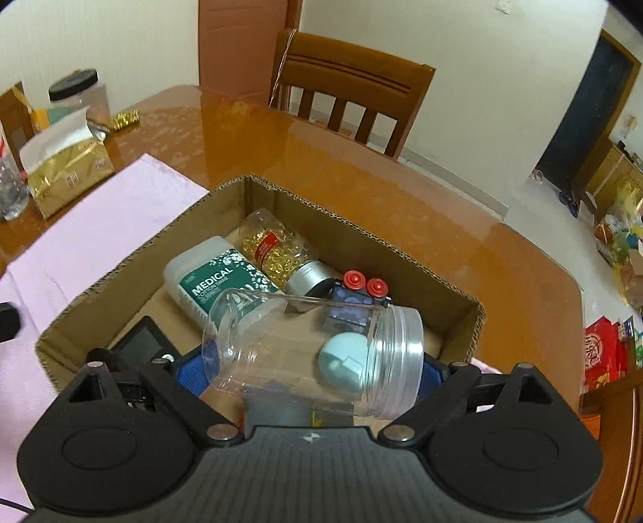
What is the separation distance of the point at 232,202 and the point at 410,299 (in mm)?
191

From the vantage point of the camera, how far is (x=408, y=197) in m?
0.399

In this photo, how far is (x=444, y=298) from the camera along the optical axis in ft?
0.772

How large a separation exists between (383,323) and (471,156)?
6.414ft

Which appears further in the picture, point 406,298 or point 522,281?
point 522,281

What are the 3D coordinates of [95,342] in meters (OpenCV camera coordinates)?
(-0.180, 0.055, 0.198)

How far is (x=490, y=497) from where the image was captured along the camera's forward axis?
3.3 centimetres

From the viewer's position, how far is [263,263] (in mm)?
246

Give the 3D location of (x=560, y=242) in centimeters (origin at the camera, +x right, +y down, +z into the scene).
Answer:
(195.8, -26.4, 172.7)

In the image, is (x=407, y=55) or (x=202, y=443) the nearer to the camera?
(x=202, y=443)

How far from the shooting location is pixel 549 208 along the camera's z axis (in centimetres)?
198.4

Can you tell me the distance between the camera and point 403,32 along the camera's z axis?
4.121ft

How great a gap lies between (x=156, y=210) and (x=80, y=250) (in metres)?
0.110

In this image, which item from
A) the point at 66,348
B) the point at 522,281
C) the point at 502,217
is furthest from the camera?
the point at 502,217

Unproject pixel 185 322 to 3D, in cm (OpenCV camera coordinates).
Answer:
(-10.5, 3.9, 23.4)

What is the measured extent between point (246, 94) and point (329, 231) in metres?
1.867

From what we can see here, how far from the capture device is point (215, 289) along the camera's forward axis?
208 mm

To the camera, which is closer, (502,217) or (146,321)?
(146,321)

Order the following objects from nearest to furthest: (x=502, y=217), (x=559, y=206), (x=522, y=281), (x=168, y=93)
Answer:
(x=522, y=281) < (x=168, y=93) < (x=502, y=217) < (x=559, y=206)

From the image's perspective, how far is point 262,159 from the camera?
0.405 metres

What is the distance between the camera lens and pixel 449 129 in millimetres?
1568

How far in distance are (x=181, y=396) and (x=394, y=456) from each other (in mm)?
53

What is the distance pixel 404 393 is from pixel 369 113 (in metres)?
0.693
